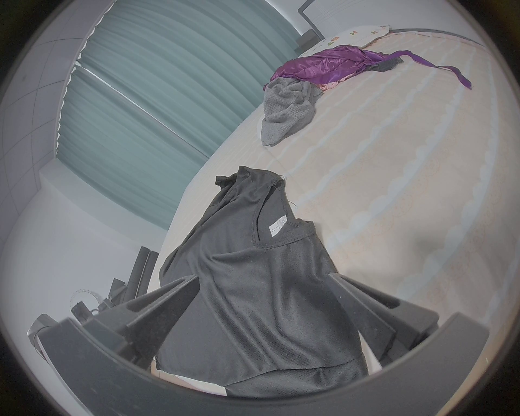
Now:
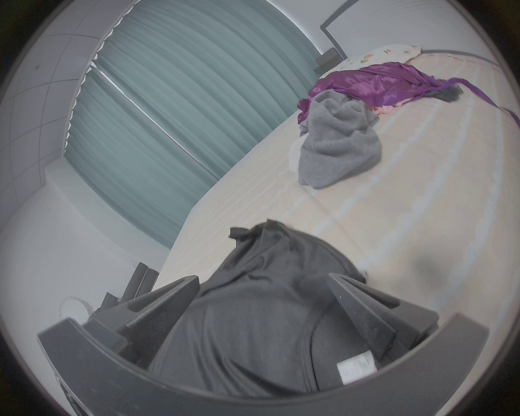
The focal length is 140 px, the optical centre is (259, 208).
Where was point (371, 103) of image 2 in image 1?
[318, 82]
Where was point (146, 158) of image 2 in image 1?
[138, 145]
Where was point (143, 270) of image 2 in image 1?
[145, 254]
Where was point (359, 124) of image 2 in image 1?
[295, 99]
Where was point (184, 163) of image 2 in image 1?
[175, 146]
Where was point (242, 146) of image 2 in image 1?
[229, 125]
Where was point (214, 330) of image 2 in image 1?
[206, 245]
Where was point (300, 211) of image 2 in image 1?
[260, 160]
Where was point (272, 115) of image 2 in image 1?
[255, 95]
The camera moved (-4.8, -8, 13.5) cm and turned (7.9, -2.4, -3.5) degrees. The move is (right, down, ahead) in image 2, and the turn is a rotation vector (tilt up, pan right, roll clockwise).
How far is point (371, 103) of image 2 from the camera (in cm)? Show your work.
Match in image 1: (318, 82)
Lens distortion: too large to triangulate
Depth ≈ 22.5 cm
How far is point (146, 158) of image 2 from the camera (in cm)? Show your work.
Match in image 1: (138, 145)
Lens distortion: too large to triangulate
Depth ≈ 132.7 cm
